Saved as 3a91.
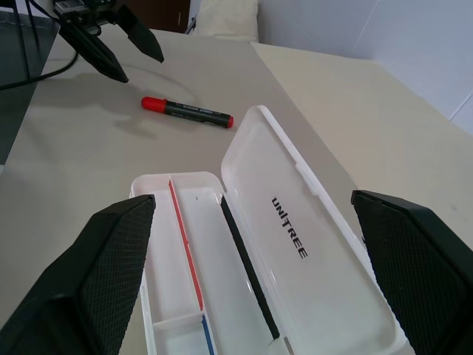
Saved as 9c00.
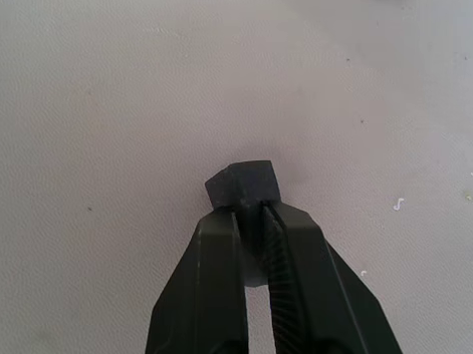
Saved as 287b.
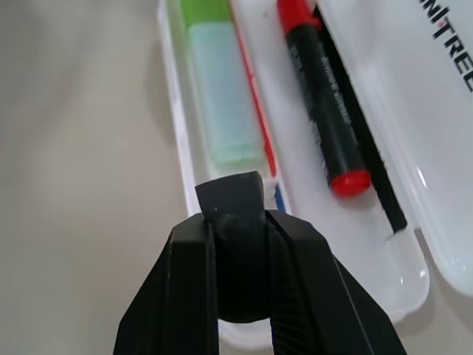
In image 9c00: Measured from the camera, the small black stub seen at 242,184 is 9.4cm away.
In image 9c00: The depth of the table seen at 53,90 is 10.7cm.
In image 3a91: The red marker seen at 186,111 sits 37.1cm from the camera.
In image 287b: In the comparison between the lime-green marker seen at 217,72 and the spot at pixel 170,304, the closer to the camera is the spot at pixel 170,304.
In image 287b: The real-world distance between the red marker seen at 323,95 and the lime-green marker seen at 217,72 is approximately 5.3cm.
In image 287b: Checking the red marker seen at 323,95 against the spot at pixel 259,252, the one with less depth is the spot at pixel 259,252.
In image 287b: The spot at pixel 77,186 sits 18.5cm from the camera.
